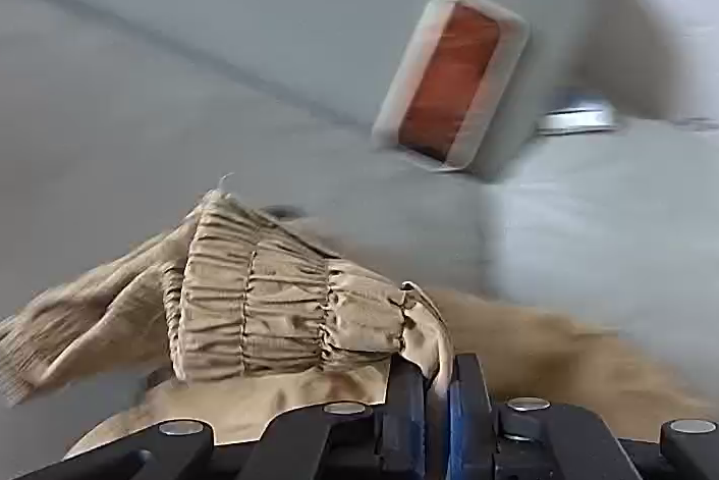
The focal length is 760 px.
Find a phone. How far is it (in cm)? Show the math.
Location: (455, 81)
Endpoints: (402, 58), (501, 101)
Size in pixels = √((501 − 402)² + (101 − 58)²) = 108 px
True size ≈ 11.0 cm
Depth = focal length × true size / size in pixels = 760 × 11.0 / 108 = 77.4 cm
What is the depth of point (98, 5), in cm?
65.2
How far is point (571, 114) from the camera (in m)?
0.82
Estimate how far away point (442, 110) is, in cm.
75.3
